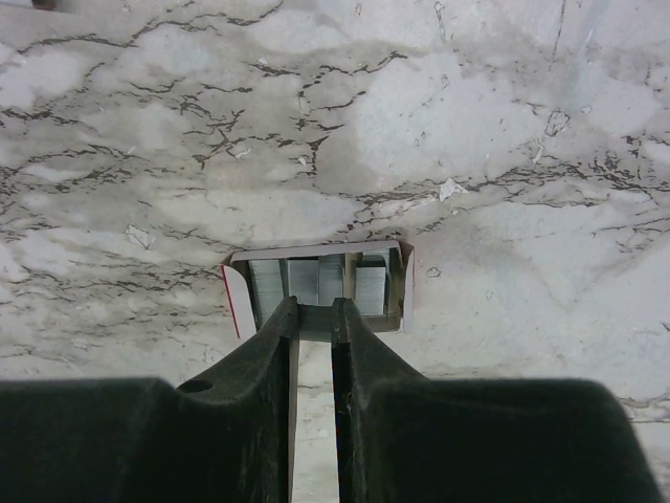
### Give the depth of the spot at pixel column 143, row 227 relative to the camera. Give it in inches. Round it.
6 inches

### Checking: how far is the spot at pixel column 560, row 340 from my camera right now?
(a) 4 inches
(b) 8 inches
b

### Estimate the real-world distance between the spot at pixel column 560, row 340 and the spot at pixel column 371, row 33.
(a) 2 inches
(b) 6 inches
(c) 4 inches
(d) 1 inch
b

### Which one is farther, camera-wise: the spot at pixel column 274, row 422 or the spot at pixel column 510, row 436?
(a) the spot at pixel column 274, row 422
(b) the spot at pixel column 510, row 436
a

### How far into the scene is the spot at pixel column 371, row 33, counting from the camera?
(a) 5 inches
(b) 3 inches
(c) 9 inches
a

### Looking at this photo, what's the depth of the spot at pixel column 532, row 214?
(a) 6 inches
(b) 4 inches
a

